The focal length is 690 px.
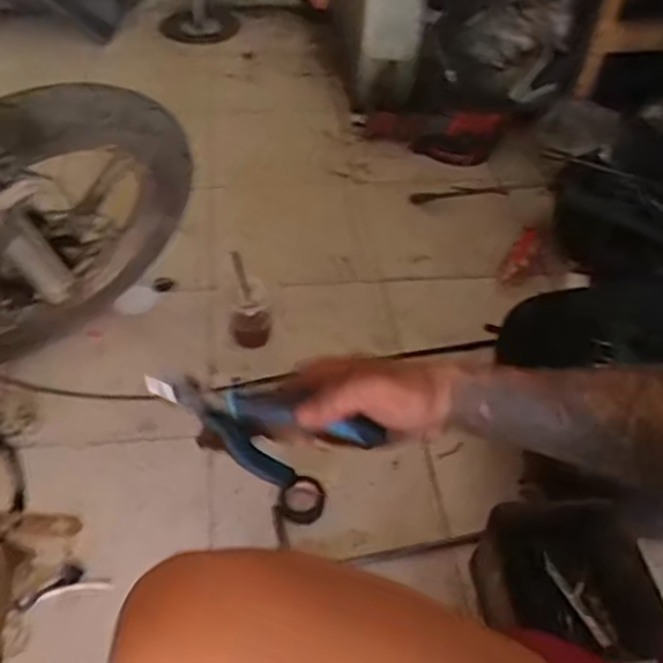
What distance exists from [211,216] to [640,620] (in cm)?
95.5

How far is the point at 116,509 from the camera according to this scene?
3.000 feet

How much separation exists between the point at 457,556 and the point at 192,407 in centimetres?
55.3

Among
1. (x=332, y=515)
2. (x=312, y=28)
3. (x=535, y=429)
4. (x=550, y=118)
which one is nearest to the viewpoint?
(x=535, y=429)

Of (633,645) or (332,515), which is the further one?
(332,515)

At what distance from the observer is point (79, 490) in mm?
926

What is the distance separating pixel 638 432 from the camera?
18.81 inches

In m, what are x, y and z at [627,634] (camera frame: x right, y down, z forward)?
(0.325, 0.332, 0.780)

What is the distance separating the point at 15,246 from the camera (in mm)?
744

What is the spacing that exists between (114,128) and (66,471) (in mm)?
463

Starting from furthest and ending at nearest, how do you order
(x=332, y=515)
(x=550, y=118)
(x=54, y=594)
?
(x=550, y=118) > (x=332, y=515) > (x=54, y=594)

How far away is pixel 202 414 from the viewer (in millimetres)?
457

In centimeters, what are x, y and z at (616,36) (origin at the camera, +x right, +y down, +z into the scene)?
(67.7, -70.2, 163.9)

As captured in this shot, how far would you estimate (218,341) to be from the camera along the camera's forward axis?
1.108 meters

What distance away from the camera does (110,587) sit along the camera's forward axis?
821 mm

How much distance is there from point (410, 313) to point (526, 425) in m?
0.757

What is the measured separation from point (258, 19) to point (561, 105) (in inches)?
41.11

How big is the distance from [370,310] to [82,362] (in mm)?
493

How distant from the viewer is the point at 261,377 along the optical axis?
1.058 metres

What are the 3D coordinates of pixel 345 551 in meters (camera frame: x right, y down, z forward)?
(0.018, 0.280, 0.891)

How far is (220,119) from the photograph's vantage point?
1562 mm

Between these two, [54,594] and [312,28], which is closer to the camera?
[54,594]

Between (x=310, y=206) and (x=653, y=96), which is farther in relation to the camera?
(x=653, y=96)
